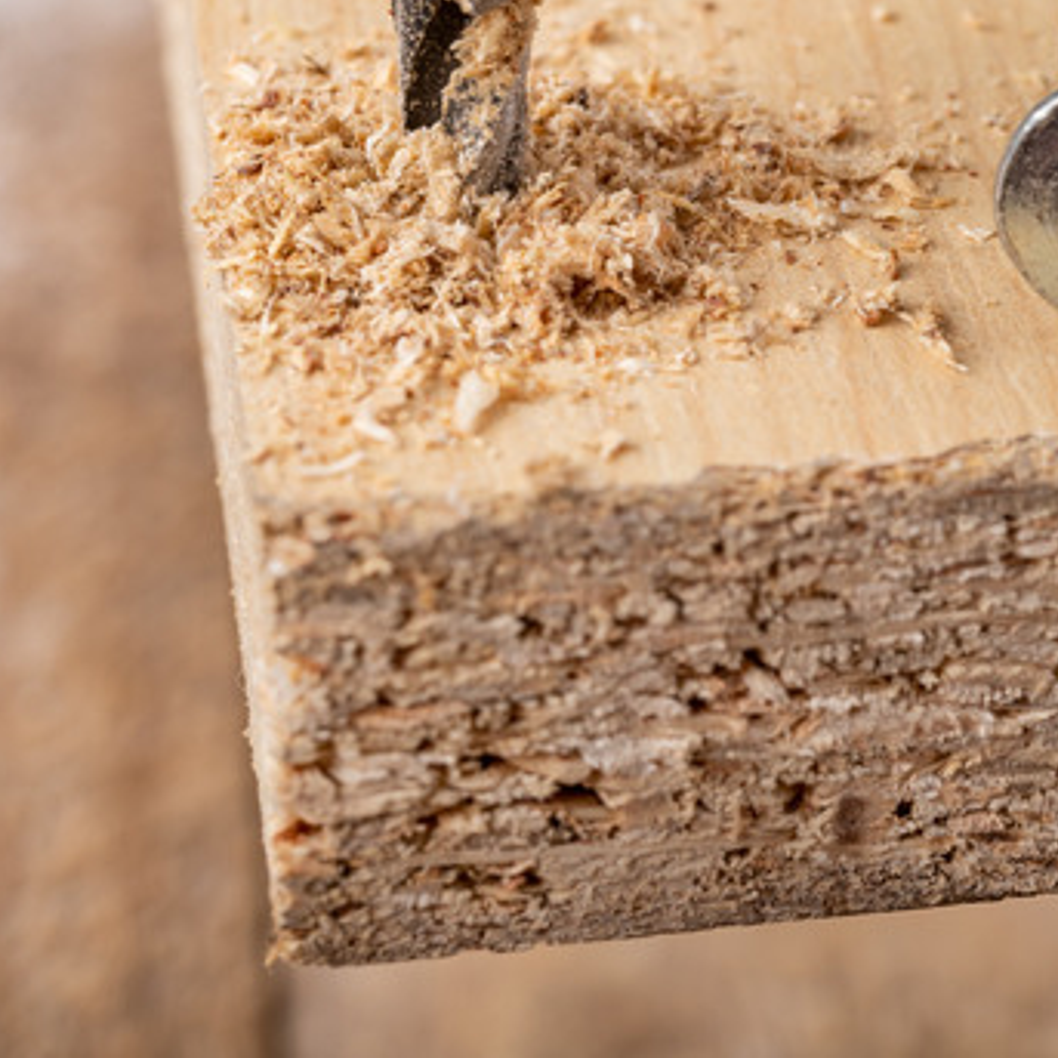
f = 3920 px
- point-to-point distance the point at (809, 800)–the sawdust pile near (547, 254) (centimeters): 2.2
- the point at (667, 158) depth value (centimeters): 14.9
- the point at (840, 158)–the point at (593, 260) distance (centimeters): 1.3
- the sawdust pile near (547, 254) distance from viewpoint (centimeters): 14.2
